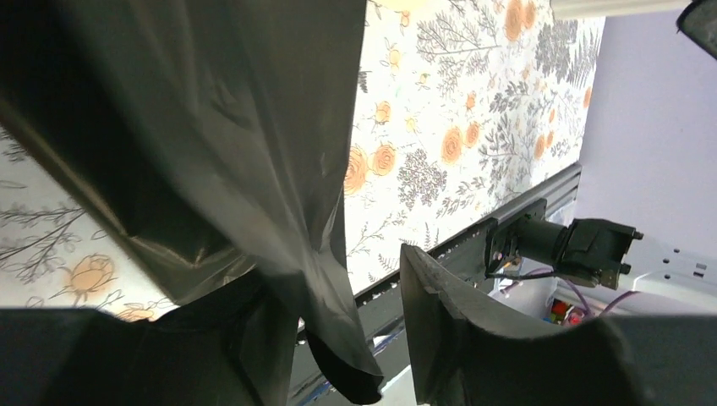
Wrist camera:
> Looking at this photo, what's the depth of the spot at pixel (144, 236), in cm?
16.3cm
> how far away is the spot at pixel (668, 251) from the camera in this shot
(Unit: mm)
421mm
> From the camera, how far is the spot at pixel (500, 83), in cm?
42.2cm
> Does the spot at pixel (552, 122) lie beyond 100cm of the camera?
no
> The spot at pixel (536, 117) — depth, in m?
0.524m
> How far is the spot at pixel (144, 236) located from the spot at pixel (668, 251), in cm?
52.8cm
